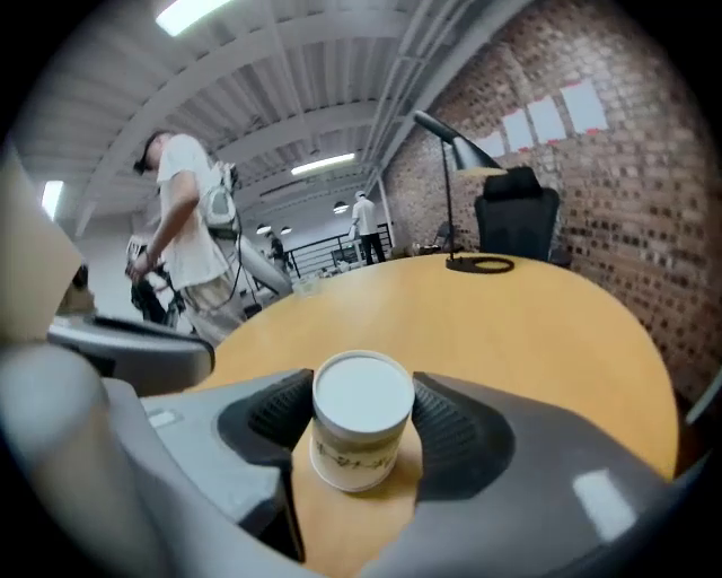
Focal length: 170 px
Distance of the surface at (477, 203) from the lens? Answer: 94.0 centimeters.
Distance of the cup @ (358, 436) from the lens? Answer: 6.7 centimeters.
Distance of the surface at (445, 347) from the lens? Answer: 22.5 centimeters.
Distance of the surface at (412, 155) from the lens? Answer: 241.0 centimeters.
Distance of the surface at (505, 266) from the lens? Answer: 39.0 centimeters.
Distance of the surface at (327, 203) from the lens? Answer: 443.0 centimeters.
